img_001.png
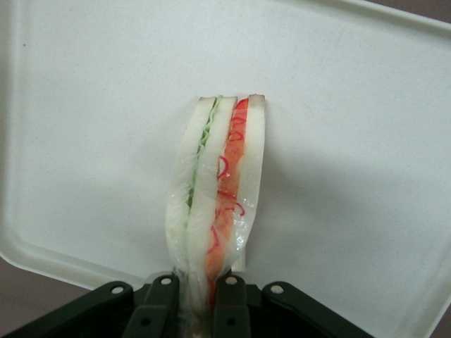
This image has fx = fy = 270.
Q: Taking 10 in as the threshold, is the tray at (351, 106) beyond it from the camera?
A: nope
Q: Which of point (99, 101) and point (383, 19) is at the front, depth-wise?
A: point (383, 19)
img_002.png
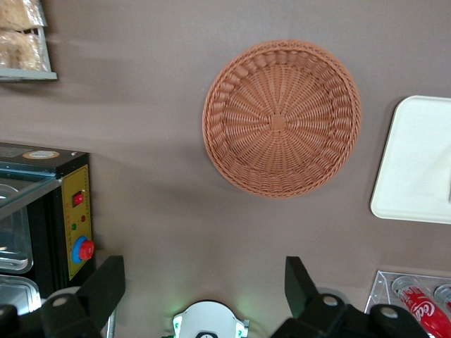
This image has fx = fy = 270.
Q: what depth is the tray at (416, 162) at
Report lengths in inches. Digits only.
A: 22.6
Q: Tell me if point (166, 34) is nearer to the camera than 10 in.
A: nope
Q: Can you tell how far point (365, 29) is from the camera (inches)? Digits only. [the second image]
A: 19.8
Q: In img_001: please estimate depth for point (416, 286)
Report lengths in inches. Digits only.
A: 8.5
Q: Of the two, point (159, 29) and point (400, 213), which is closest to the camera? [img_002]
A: point (159, 29)
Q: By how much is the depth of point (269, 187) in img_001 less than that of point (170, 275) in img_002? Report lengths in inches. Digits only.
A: 18.8
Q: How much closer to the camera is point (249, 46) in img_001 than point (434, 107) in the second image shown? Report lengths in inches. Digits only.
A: 13.9
